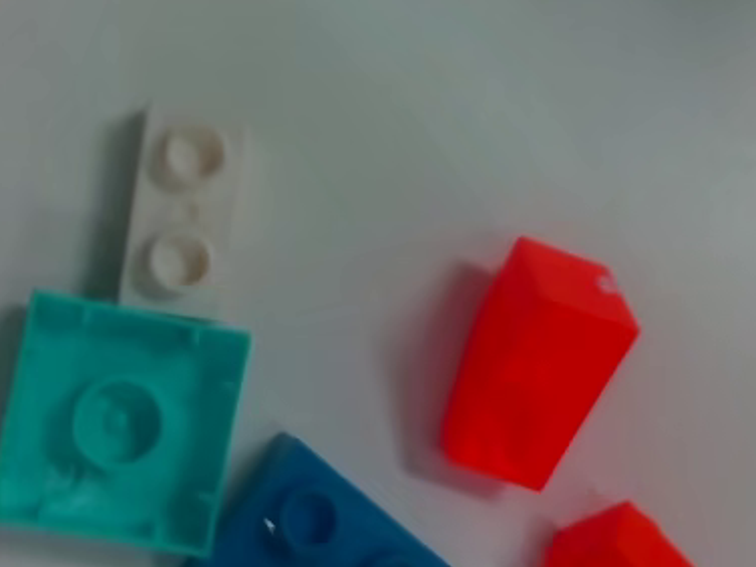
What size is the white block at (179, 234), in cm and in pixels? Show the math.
Physical size ≈ 2.8 cm
Edge pixels: (168, 310), (197, 119)
Apparent size = √((197 - 168)² + (310 - 119)²) = 193 px
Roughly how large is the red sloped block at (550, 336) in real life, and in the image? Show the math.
Physical size ≈ 3.6 cm
Edge pixels: (477, 472), (591, 261)
Apparent size = √((591 - 477)² + (472 - 261)²) = 240 px
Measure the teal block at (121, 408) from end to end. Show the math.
Physical size ≈ 3.2 cm
Edge pixels: (96, 537), (140, 312)
Apparent size = √((140 - 96)² + (537 - 312)²) = 229 px
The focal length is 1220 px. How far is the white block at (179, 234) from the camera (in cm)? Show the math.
Distance from the camera = focal length × physical size / apparent size = 1220 × 2.8 / 193 = 17.7 cm
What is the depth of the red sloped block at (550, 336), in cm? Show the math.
Distance from the camera = focal length × physical size / apparent size = 1220 × 3.6 / 240 = 18.3 cm
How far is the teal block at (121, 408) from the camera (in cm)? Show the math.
Distance from the camera = focal length × physical size / apparent size = 1220 × 3.2 / 229 = 17.0 cm
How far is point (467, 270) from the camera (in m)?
0.195
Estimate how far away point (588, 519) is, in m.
0.191
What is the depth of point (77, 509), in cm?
17.2
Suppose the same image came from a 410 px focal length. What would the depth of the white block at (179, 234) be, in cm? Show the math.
Distance from the camera = focal length × physical size / apparent size = 410 × 2.8 / 193 = 5.9 cm
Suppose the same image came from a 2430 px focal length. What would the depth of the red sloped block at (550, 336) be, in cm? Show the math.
Distance from the camera = focal length × physical size / apparent size = 2430 × 3.6 / 240 = 36.5 cm
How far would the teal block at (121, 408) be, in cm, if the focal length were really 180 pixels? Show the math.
Distance from the camera = focal length × physical size / apparent size = 180 × 3.2 / 229 = 2.5 cm
